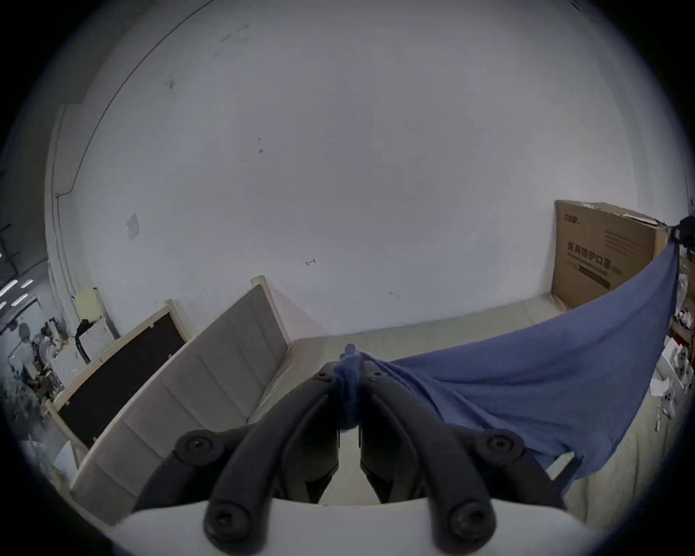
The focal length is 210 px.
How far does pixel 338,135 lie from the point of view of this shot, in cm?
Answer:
Roughly 68.4 centimeters.
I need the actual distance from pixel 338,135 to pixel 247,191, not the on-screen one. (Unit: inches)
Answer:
I get 18.5 inches.
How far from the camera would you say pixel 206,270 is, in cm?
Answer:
Pixel 206,270 sits about 98.9 centimeters away.
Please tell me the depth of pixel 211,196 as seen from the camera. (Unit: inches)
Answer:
It's roughly 32.7 inches from the lens.
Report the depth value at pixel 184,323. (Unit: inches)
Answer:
The camera is 46.2 inches from pixel 184,323.
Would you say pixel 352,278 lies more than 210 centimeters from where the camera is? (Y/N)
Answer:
N.
